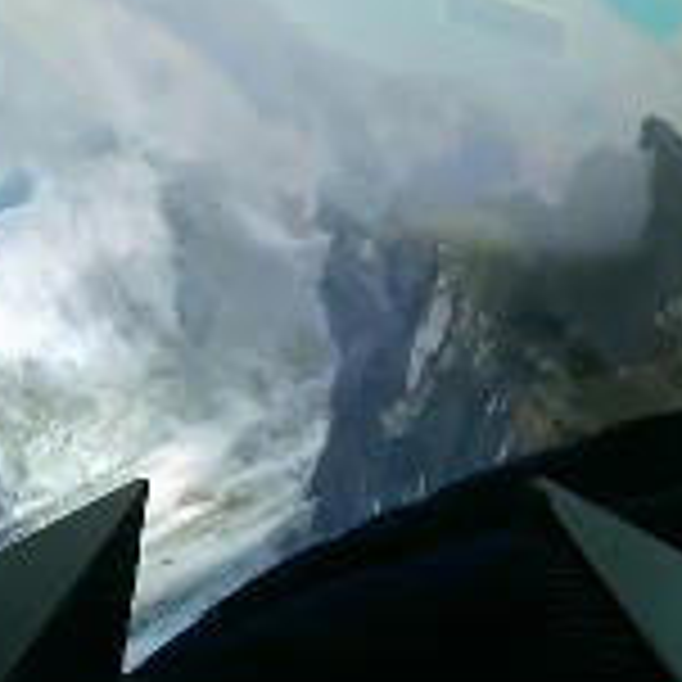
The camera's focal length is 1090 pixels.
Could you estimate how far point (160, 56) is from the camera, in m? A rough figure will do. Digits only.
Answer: 0.57
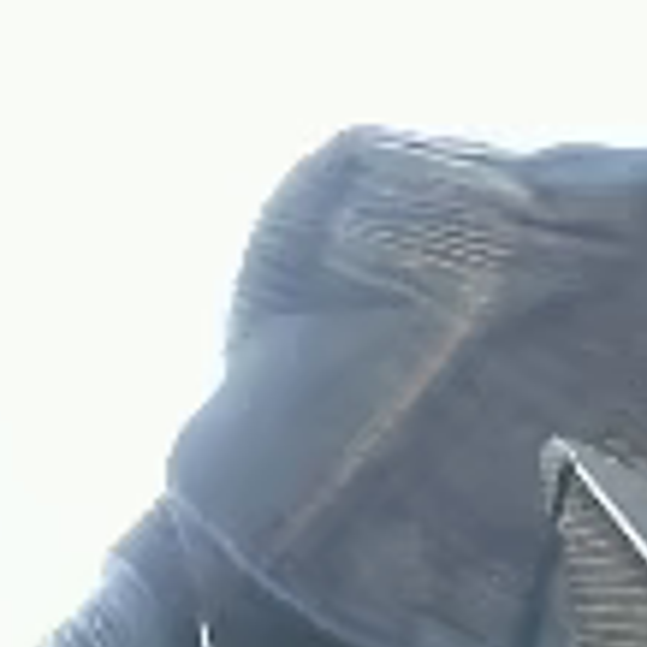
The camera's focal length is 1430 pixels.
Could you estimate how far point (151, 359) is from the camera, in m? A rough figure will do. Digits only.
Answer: 0.37
